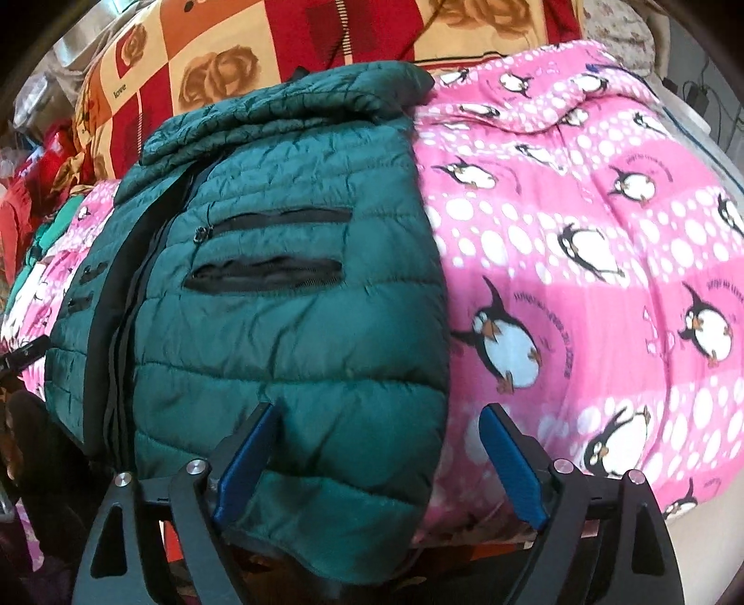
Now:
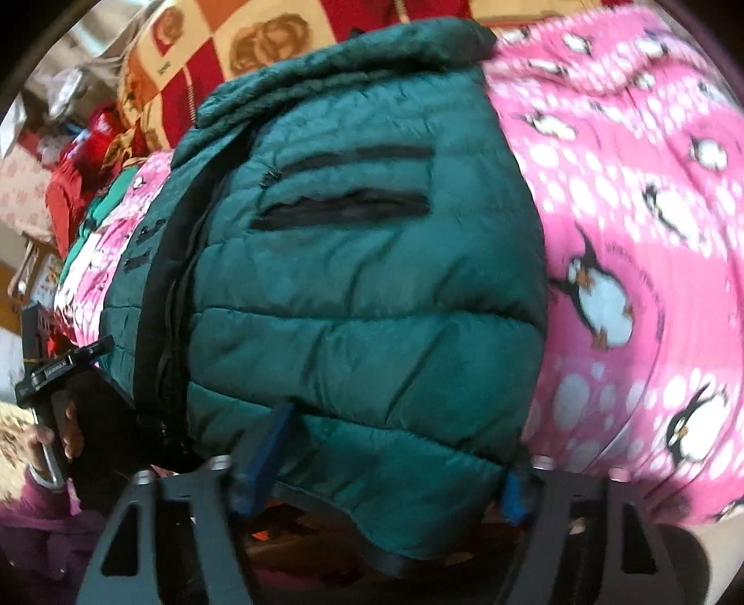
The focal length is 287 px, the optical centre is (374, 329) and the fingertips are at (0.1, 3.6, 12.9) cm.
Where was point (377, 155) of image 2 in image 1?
[300, 218]
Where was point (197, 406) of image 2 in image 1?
[144, 455]
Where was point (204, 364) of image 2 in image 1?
[148, 416]
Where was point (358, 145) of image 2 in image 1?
[283, 206]
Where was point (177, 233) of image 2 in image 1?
[118, 282]
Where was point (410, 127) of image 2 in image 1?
[333, 189]
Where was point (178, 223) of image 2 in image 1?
[118, 270]
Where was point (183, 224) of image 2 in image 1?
[123, 273]
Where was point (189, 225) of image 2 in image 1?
[128, 276]
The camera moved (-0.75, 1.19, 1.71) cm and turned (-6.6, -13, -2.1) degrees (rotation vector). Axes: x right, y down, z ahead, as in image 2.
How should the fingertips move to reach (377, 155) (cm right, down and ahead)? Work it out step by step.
Match in image 1: (300, 218)
Lens distortion: too large to triangulate
Depth by eye ≈ 14.1 cm
Right of the camera ≈ 0.2 cm
Down from the camera ≈ -9.9 cm
From the fingertips = (right, down, depth) - fingertips = (0.2, -9.9, 14.1) - (0.1, 3.6, 12.9) = (0.1, -13.5, 1.2) cm
Would the fingertips close on that exact spot? no
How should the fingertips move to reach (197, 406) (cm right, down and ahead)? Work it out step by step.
Match in image 1: (144, 455)
Lens distortion: too large to triangulate
Depth by eye ≈ 14.6 cm
Right of the camera ≈ -10.8 cm
Down from the camera ≈ 4.7 cm
From the fingertips = (right, down, depth) - fingertips = (-10.8, 4.7, 14.6) - (0.1, 3.6, 12.9) = (-10.9, 1.1, 1.7) cm
Would the fingertips close on that exact spot? no
